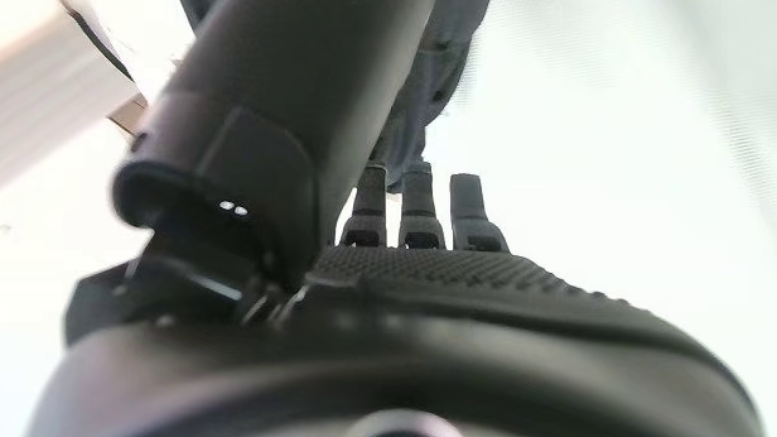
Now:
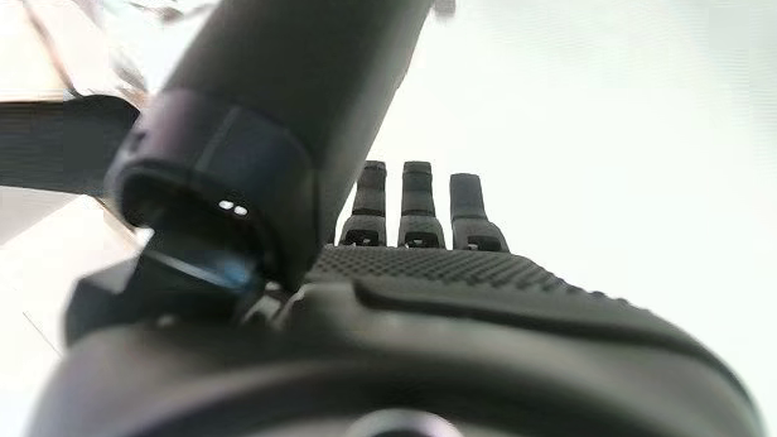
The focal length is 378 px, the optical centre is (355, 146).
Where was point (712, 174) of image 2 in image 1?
[705, 190]
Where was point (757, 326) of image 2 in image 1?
[722, 297]
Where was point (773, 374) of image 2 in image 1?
[730, 330]
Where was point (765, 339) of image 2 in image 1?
[727, 306]
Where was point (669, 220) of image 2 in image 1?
[665, 220]
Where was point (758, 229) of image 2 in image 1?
[735, 232]
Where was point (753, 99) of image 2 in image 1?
[751, 134]
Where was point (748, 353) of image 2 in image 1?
[712, 314]
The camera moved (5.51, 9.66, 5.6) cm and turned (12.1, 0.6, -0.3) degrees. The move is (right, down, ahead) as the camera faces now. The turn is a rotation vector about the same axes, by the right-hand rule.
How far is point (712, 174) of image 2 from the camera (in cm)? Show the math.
In image 1: (705, 190)
Lens distortion: small
Corrected for the turn = (705, 190) rotated by (-12.1, -0.6, 0.3) degrees = (714, 275)
Disparity in y = 275 - 174 = 101 px
Pixels from centre = 275 - 146 = 129 px
Depth = (focal length * move down - pixels from centre * move ahead) / disparity = (378 * 9.66 - 129 * 5.6) / 101 = (3651.48 - 722.4) / 101 = 2929.08 / 101 = 29.0 cm
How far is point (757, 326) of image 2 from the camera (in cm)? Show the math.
In image 1: (722, 297)
Lens distortion: small
Corrected for the turn = (722, 297) rotated by (-12.1, -0.6, 0.3) degrees = (756, 400)
Disparity in y = 400 - 326 = 74 px
Pixels from centre = 400 - 146 = 254 px
Depth = (focal length * move down - pixels from centre * move ahead) / disparity = (378 * 9.66 - 254 * 5.6) / 74 = (3651.48 - 1422.4) / 74 = 2229.08 / 74 = 30.1 cm
